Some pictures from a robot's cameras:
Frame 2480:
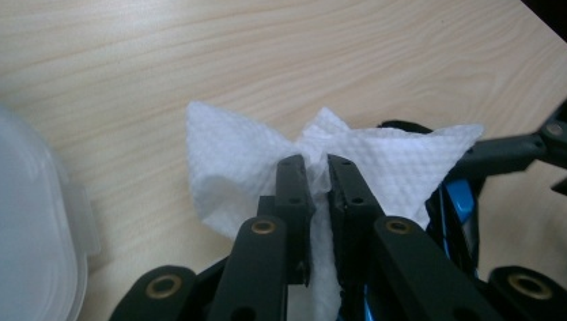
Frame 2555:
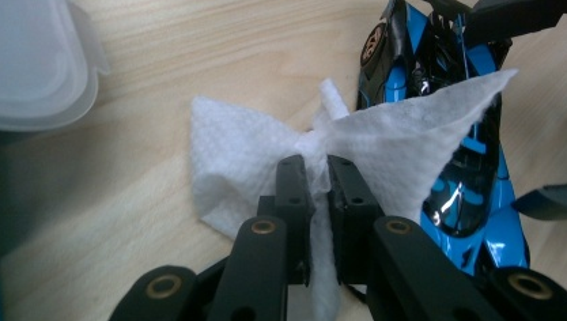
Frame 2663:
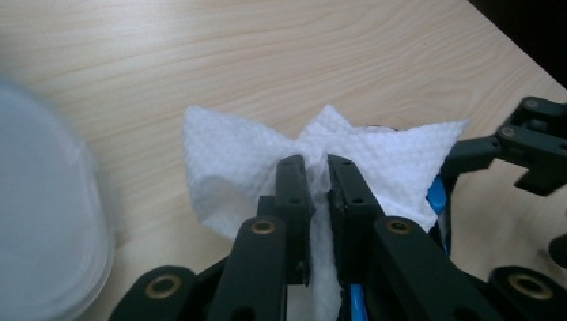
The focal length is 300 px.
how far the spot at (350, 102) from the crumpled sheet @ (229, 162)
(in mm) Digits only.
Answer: 158
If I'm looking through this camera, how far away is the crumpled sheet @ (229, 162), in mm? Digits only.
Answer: 91
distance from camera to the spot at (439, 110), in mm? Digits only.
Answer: 261
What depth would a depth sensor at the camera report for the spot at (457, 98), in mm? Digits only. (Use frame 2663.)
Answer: 281
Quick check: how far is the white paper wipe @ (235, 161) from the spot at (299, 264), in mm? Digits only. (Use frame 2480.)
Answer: 35
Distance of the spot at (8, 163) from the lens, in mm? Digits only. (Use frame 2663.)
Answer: 97
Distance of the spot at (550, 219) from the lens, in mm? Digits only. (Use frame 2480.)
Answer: 204
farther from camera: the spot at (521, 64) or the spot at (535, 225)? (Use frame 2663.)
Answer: spot at (521, 64)
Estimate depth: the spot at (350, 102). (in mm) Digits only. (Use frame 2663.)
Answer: 226
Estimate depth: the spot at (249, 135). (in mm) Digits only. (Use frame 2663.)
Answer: 98
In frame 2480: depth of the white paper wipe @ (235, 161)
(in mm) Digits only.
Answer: 88
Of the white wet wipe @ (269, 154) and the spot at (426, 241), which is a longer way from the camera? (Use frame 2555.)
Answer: white wet wipe @ (269, 154)
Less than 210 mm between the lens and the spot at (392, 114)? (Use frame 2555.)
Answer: Yes
